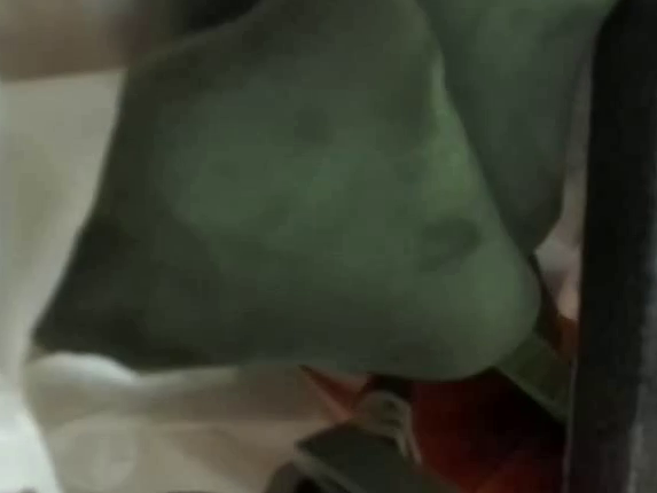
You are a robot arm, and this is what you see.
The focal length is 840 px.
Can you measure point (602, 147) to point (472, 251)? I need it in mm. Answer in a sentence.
distance from point (602, 147) to point (472, 251) is roughly 27 mm

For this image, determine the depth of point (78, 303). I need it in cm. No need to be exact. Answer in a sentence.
From where the picture was taken, point (78, 303) is about 12 cm away.

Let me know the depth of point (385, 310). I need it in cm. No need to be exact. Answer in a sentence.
The camera sees point (385, 310) at a depth of 12 cm.

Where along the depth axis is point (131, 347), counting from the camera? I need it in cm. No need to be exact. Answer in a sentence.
Point (131, 347) has a depth from the camera of 12 cm.

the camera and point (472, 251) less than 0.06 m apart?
No.

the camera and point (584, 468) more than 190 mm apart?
No.

